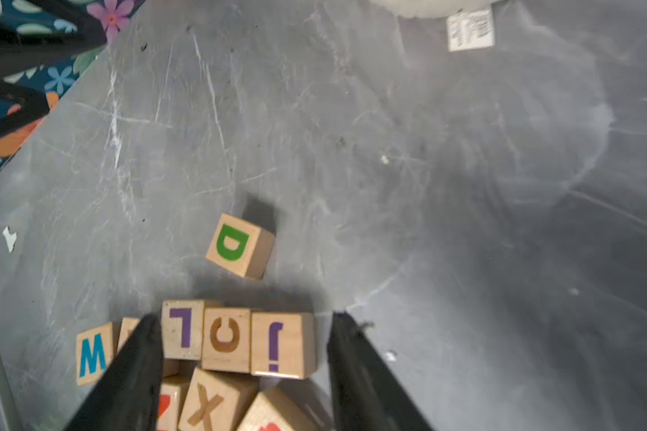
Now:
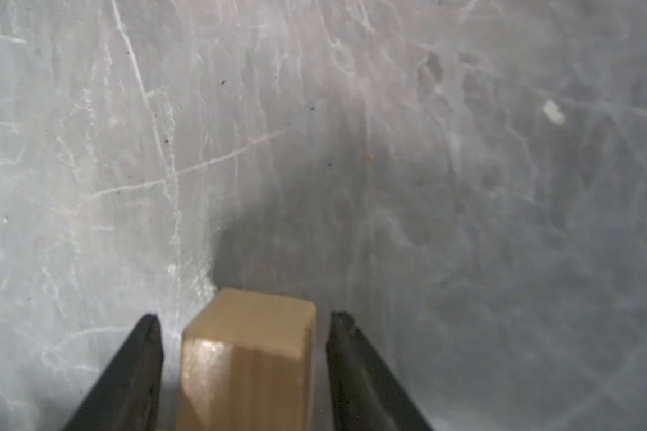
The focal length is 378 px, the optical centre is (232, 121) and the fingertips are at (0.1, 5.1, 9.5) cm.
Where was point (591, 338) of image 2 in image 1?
[396, 248]
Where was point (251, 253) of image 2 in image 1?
[263, 219]
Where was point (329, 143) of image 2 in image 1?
[299, 171]
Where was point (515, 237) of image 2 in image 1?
[369, 209]
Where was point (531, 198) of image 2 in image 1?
[376, 193]
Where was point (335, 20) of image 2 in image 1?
[306, 123]
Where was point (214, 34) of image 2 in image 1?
[256, 126]
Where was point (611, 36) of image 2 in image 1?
[405, 132]
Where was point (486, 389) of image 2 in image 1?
[355, 273]
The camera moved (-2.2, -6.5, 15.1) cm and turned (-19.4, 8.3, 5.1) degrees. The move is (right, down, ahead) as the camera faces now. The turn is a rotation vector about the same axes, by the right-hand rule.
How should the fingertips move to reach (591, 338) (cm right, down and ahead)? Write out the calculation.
In image 1: (396, 248)
Lens distortion: small
With the camera's turn undone = (396, 248) rotated by (19.4, -8.3, -5.1) degrees = (332, 102)
Disparity in x = 332 - 591 = -259 px
Pixels from centre = 332 - 232 = 100 px
Depth = (focal length × move right - pixels from centre × move ahead) / disparity = (378 × (-2.2) - 100 × 15.1) / (-259) = (-831.6 - 1510) / (-259) = -2341.6 / (-259) = 9.0 cm
Right of the camera ≈ 8.6 cm
Down from the camera ≈ 4.9 cm
Offset = (right, down, depth) - fingertips = (8.6, 4.9, 9.0) - (0.1, 5.1, 9.5) = (8.5, -0.2, -0.5) cm
Between the fingers? no
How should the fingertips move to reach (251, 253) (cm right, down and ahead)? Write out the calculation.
In image 1: (263, 219)
Lens distortion: small
With the camera's turn undone = (263, 219) rotated by (19.4, -8.3, -5.1) degrees = (210, 88)
Disparity in y = 88 - 253 = -165 px
Pixels from centre = 88 - 121 = -33 px
Depth = (focal length × move down - pixels from centre × move ahead) / disparity = (378 × (-6.5) - (-33) × 15.1) / (-165) = (-2457 - (-498.3)) / (-165) = -1958.7 / (-165) = 11.9 cm
Right of the camera ≈ 0.6 cm
Down from the camera ≈ 3.9 cm
Offset = (right, down, depth) - fingertips = (0.6, 3.9, 11.9) - (0.1, 5.1, 9.5) = (0.5, -1.2, 2.4) cm
Between the fingers? no
